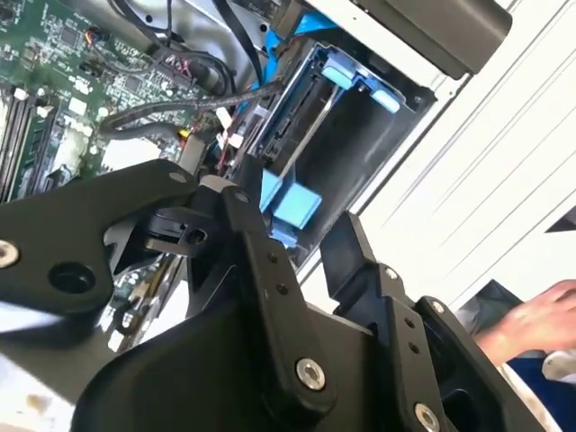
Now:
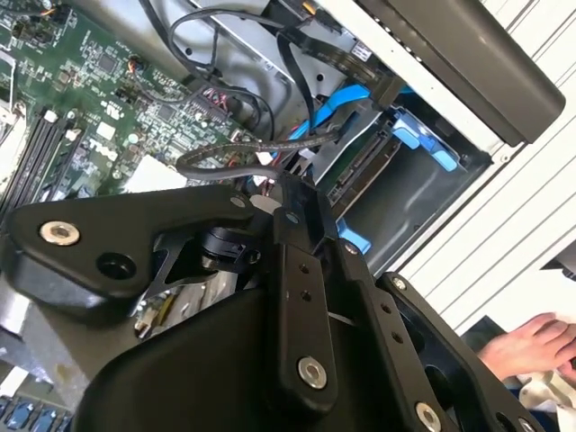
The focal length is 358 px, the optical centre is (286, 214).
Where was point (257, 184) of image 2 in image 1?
[222, 149]
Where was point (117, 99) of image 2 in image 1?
[83, 73]
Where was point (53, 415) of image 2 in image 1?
hidden
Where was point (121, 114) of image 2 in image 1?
[89, 89]
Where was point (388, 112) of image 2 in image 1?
[320, 52]
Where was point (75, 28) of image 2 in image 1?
[33, 2]
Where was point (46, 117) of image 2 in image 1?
[16, 95]
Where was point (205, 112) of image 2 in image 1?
[170, 80]
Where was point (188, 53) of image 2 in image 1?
[148, 20]
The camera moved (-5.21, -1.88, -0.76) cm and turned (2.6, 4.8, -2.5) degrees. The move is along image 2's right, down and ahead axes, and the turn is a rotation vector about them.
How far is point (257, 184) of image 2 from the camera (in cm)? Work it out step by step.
Match in image 1: (222, 149)
Lens distortion: small
Without the rotation = (222, 149) rotated by (-2.6, -4.8, 2.5) degrees = (194, 161)
Parallax in x = 194 − 257 = -63 px
Pixels from centre = 194 − 286 = -92 px
Depth = (focal length × move right − pixels from centre × move ahead) ÷ parallax = (358 × (-5.21) − (-92) × (-0.76)) ÷ (-63) = (-1865.18 − 69.92) ÷ (-63) = -1935.1 ÷ (-63) = 30.7 cm
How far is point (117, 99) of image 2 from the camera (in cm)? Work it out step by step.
Match in image 1: (83, 73)
Lens distortion: small
Without the rotation = (83, 73) rotated by (-2.6, -4.8, 2.5) degrees = (52, 75)
Parallax in x = 52 − 117 = -65 px
Pixels from centre = 52 − 286 = -234 px
Depth = (focal length × move right − pixels from centre × move ahead) ÷ parallax = (358 × (-5.21) − (-234) × (-0.76)) ÷ (-65) = (-1865.18 − 177.84) ÷ (-65) = -2043.02 ÷ (-65) = 31.4 cm
